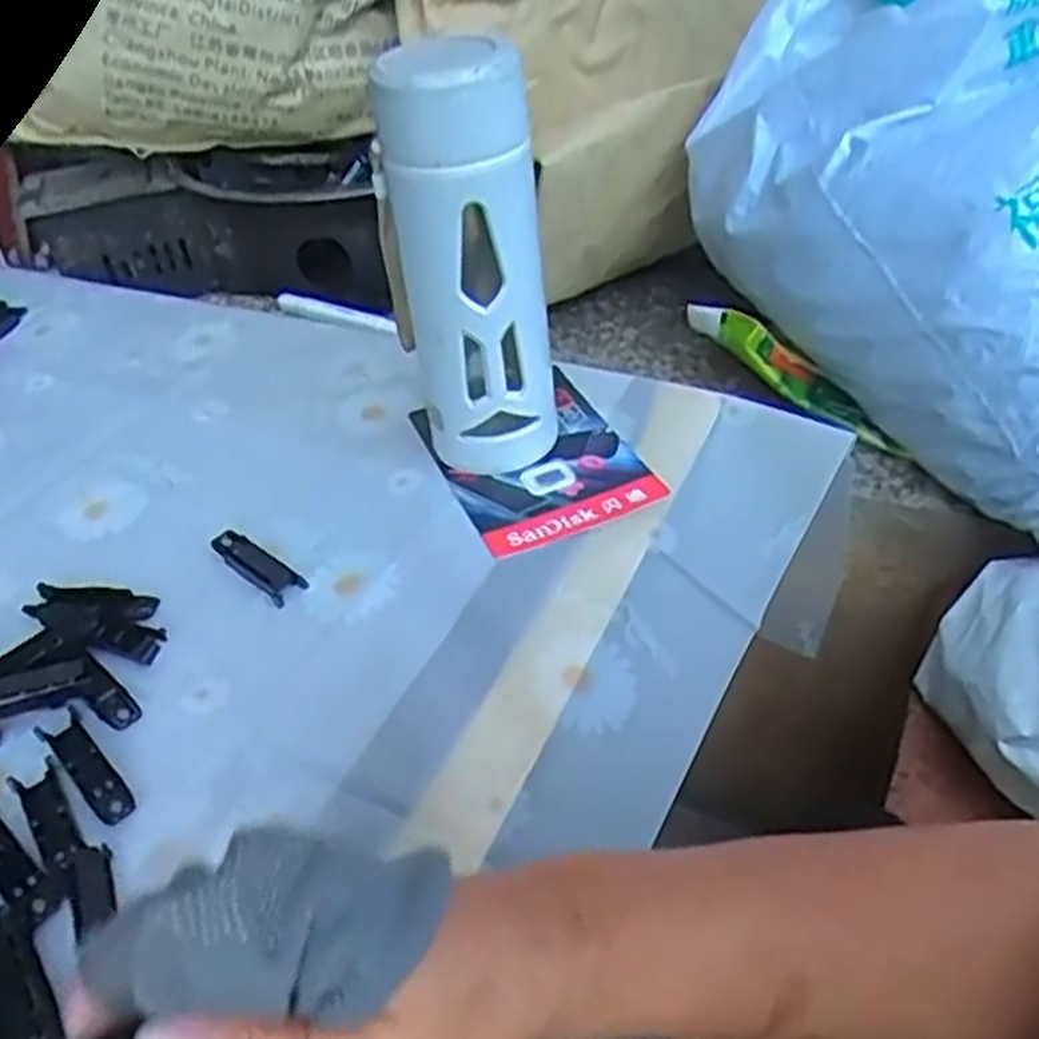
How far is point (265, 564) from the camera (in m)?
0.488
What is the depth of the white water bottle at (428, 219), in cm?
48.4
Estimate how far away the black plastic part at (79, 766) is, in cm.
40.2
